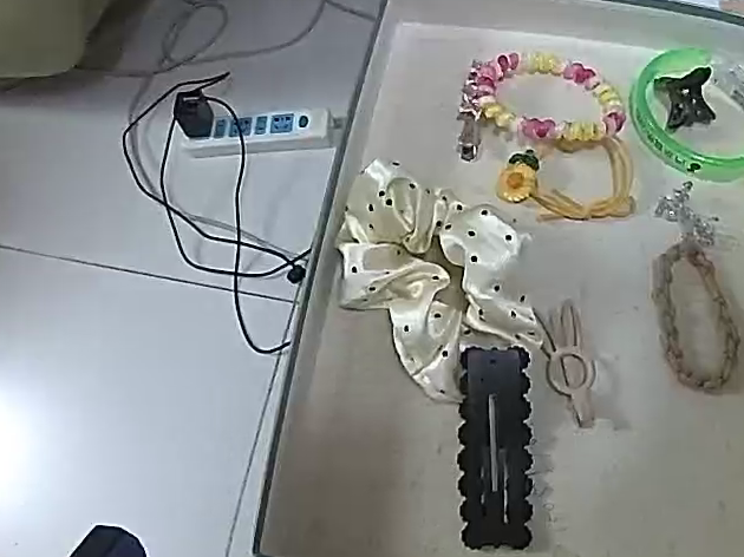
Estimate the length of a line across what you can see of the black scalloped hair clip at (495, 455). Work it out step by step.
True size ~ 8.1 cm
Endpoints: (495, 347), (495, 549)
Size in pixels = 549 - 347 = 202 px
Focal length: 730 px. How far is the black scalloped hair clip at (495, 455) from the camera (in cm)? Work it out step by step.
Distance from the camera = focal length * true size / size in pixels = 730 * 8.1 / 202 = 29.3 cm
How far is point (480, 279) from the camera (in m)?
0.282
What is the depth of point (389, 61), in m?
0.366
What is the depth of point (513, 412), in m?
0.290
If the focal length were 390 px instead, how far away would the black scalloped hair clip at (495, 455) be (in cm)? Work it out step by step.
Distance from the camera = focal length * true size / size in pixels = 390 * 8.1 / 202 = 15.6 cm
